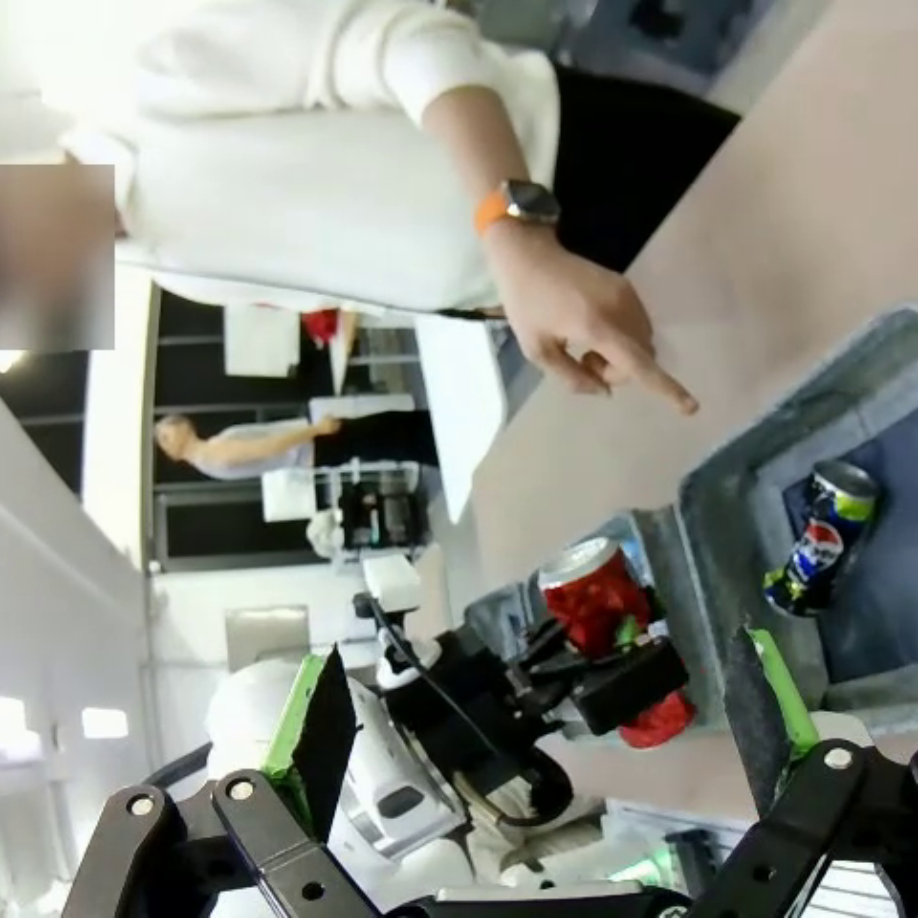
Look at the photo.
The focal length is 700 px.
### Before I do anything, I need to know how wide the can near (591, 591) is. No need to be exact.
The width of the can near (591, 591) is 0.05 meters.

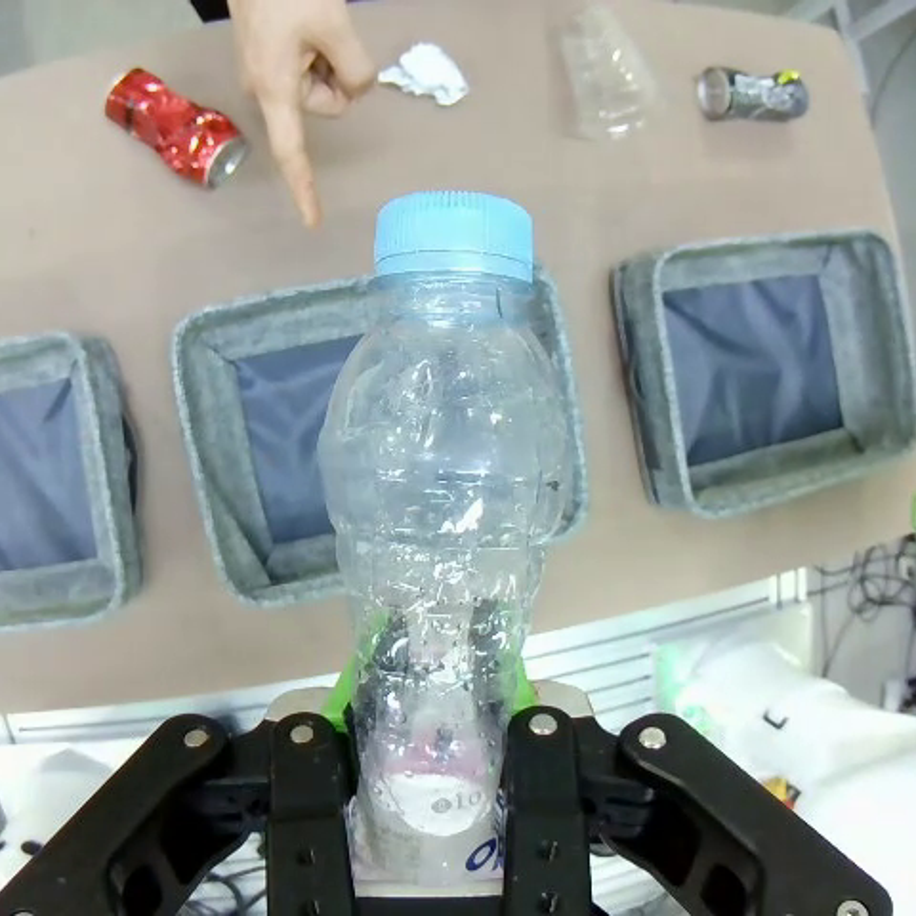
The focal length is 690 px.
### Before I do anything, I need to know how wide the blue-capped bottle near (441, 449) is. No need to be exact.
The width of the blue-capped bottle near (441, 449) is 0.04 meters.

